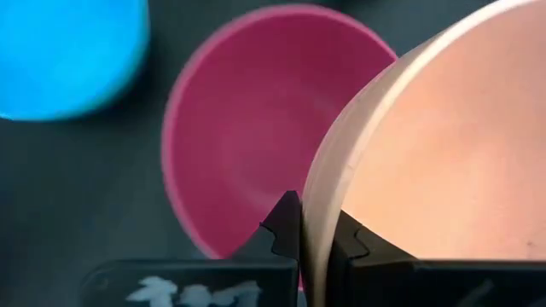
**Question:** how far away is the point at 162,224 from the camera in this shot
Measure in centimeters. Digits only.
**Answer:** 26.7

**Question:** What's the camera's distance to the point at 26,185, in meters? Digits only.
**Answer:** 0.243

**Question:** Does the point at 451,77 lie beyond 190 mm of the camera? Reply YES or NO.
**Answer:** NO

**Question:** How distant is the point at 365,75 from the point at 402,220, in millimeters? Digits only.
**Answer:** 111

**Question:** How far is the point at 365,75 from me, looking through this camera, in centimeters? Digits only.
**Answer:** 19.5

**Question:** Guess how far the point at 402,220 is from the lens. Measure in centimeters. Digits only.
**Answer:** 12.6

